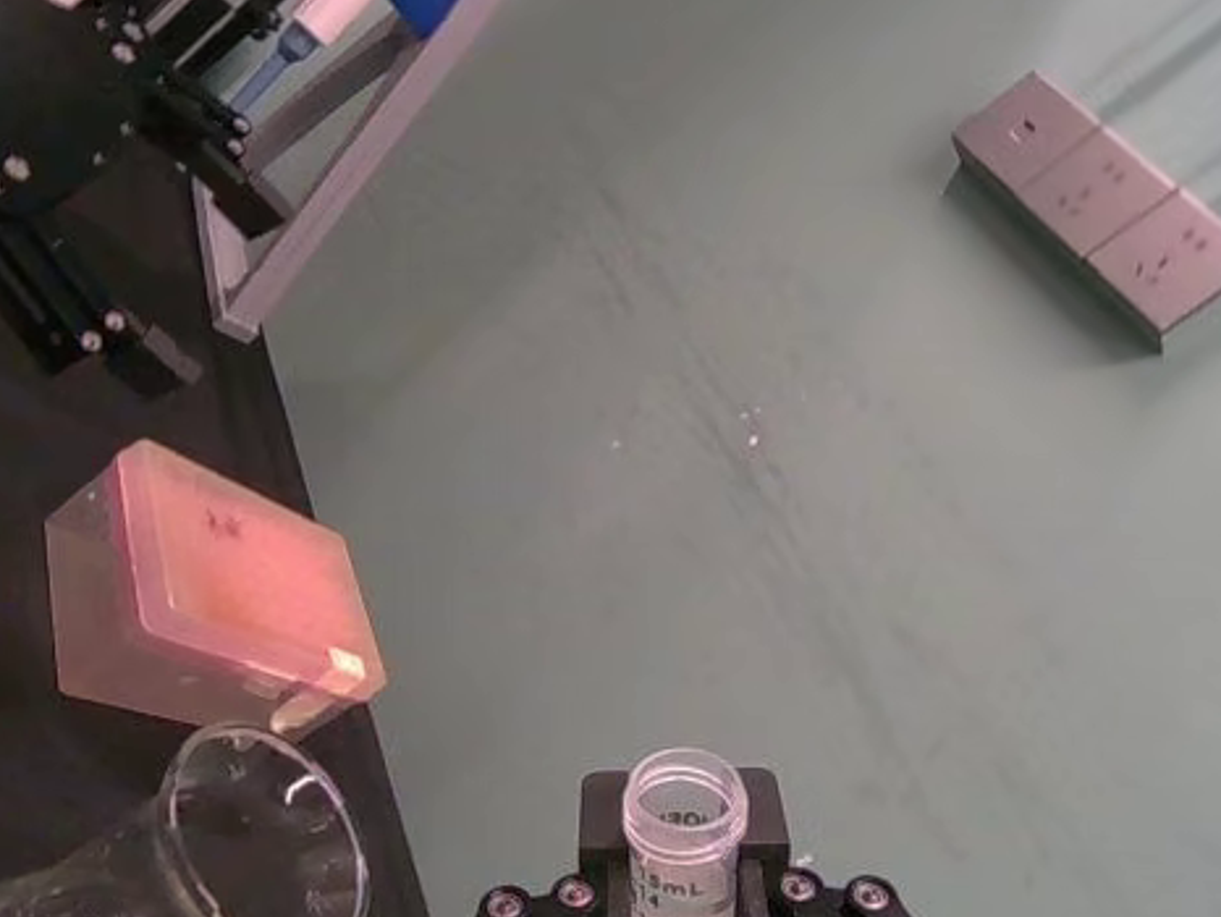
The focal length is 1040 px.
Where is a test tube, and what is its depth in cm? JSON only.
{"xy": [685, 795], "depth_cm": 15.0}
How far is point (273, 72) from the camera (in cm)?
53.9
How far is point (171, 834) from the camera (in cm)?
15.8
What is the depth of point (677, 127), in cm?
106.1
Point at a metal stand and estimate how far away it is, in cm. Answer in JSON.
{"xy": [250, 276], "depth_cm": 61.1}
